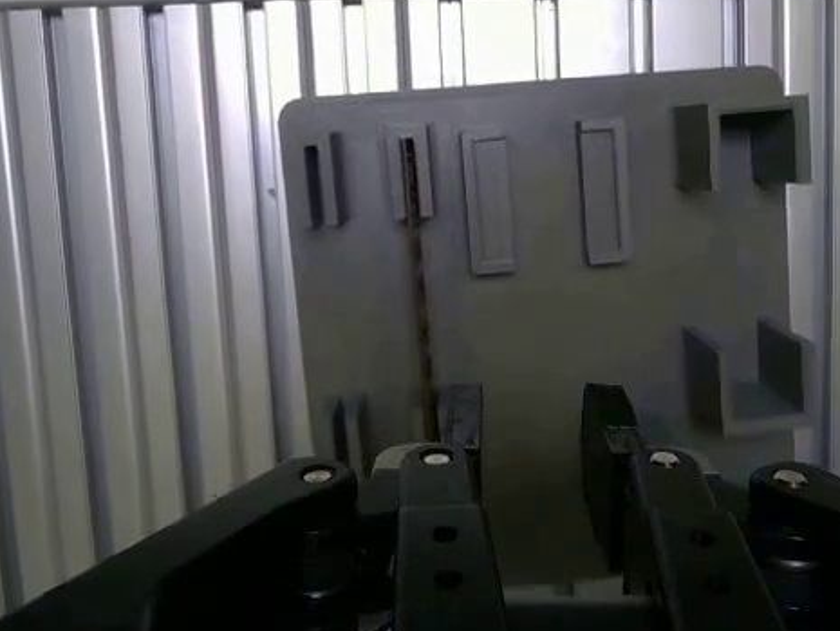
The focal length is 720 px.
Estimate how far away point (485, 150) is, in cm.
28.3
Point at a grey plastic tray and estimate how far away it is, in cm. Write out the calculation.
Location: (604, 230)
Endpoints: (541, 84), (577, 578)
Size in the image = √((577 − 541)² + (578 − 84)²) = 495 px
Actual size ≈ 21.3 cm
Depth = focal length × actual size ÷ size in the image = 720 × 21.3 ÷ 495 = 31.0 cm
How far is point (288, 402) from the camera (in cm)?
30.2
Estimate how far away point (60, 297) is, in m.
0.29
